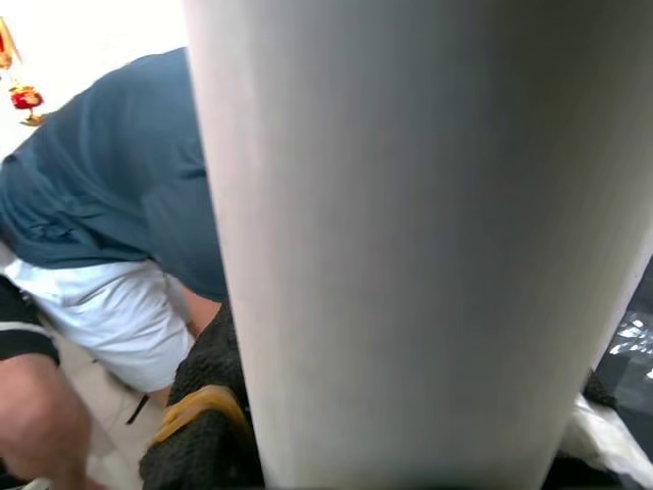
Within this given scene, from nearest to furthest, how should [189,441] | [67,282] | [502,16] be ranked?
[502,16], [189,441], [67,282]

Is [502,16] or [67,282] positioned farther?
[67,282]

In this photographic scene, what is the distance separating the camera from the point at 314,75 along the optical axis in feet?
0.132

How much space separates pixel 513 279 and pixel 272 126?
2.9cm

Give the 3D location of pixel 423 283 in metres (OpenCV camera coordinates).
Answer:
(0.010, 0.005, 0.043)

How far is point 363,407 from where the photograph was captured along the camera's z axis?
0.050m

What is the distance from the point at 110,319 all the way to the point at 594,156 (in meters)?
0.806

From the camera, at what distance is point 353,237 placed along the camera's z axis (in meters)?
0.044

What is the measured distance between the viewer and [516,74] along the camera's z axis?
39mm

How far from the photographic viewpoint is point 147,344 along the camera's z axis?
767mm

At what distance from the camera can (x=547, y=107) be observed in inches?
1.55

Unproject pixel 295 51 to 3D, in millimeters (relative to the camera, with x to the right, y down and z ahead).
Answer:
(-3, -18, 40)

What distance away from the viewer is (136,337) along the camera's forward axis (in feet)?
2.470

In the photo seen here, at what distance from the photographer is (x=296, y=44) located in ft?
0.130

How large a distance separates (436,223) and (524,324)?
0.015 meters

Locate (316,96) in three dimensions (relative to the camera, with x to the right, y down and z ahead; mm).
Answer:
(-1, -14, 40)

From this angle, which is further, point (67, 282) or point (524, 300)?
point (67, 282)

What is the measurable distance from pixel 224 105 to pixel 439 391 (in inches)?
1.54

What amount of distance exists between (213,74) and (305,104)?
0.011 meters

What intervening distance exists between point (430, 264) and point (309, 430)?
0.096 feet

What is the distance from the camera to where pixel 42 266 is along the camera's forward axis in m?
0.659

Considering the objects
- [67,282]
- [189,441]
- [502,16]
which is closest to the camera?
[502,16]
